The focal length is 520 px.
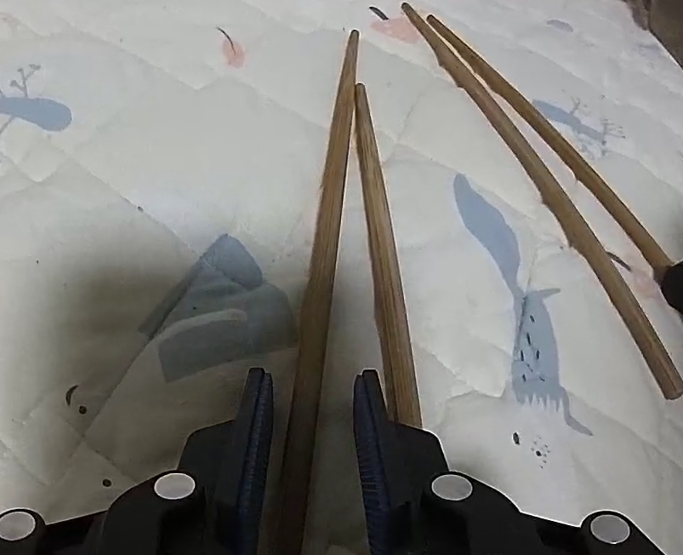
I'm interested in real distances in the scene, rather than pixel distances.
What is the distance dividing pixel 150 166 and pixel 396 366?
3.96 inches

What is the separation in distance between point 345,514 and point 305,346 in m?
0.04

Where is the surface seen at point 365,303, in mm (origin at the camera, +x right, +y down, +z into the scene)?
(7, 7, 150)

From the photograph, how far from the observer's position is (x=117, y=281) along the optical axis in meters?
0.14

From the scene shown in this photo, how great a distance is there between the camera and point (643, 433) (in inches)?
5.72

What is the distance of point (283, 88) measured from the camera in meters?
0.20

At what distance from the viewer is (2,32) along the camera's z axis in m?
0.19

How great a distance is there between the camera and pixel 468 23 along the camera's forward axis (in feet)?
0.95

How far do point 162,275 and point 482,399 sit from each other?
0.315 feet

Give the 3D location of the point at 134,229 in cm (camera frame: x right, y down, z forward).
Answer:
(-6.1, -1.4, 14.6)

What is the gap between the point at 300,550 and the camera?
0.11m

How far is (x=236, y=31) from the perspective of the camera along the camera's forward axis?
0.730ft

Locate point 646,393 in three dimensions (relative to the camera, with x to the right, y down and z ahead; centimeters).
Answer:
(10.5, 4.0, 15.5)

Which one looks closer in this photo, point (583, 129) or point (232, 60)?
point (232, 60)

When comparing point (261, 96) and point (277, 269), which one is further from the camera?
point (261, 96)

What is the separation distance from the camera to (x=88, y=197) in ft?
0.49

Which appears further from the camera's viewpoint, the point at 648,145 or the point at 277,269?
the point at 648,145

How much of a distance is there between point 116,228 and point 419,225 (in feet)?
0.32

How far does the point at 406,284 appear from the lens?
15.9 cm

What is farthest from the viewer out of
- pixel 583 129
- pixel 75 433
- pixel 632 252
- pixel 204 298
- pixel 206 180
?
pixel 583 129

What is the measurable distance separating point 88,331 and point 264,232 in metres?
0.06

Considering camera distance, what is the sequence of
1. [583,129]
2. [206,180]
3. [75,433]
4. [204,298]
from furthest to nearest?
[583,129], [206,180], [204,298], [75,433]

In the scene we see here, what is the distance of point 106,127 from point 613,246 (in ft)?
0.66
